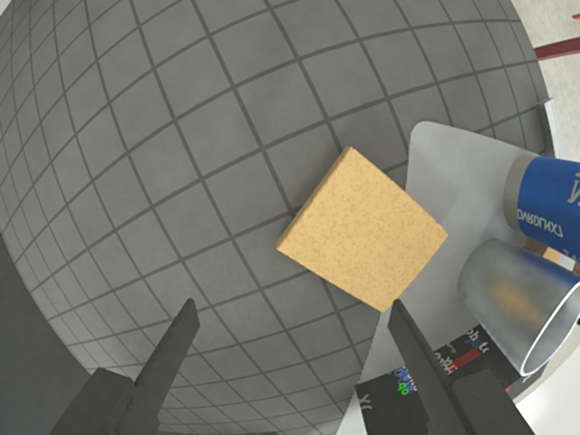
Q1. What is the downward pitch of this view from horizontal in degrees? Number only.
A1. 74

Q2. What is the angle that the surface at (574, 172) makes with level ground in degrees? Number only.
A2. 90

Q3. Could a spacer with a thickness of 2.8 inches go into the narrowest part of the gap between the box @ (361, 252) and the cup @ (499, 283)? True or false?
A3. False

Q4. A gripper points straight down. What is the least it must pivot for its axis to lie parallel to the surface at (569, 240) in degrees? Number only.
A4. 0

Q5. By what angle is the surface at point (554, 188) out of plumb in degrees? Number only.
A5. 0

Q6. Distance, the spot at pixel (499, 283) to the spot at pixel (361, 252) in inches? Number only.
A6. 3.5

